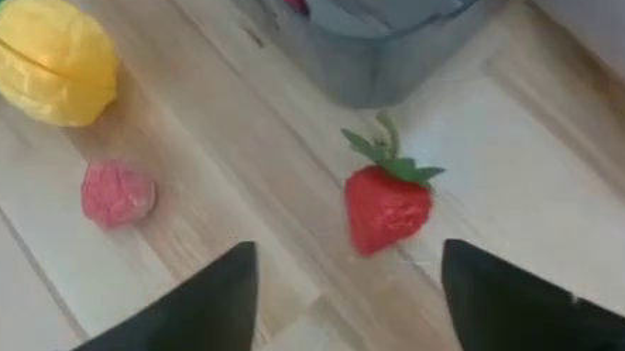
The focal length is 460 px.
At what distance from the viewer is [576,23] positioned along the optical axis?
7.04 inches

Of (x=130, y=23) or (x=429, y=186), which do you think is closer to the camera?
(x=429, y=186)

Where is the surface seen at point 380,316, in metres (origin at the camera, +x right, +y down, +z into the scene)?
(0.027, 0.055, 0.180)

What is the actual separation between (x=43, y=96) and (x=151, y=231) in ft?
0.222

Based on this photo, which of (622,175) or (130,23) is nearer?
(622,175)

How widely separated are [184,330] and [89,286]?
154 millimetres

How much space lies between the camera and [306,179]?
19.3cm

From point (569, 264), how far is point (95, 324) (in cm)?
19.3

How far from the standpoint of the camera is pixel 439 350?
176mm

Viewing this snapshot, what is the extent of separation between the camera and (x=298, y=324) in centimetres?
18.3

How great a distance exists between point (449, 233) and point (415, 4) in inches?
3.92

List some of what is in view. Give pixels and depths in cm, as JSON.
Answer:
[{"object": "strawberry", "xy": [390, 199], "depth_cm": 17.0}]

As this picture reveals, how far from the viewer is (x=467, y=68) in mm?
195

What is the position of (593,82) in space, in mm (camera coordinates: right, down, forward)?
(115, -38, 188)

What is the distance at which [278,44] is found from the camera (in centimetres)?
20.5

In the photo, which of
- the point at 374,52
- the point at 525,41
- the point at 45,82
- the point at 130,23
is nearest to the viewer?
the point at 374,52

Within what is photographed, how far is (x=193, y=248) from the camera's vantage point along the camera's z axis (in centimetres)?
19.3

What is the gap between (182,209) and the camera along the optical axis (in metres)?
0.196
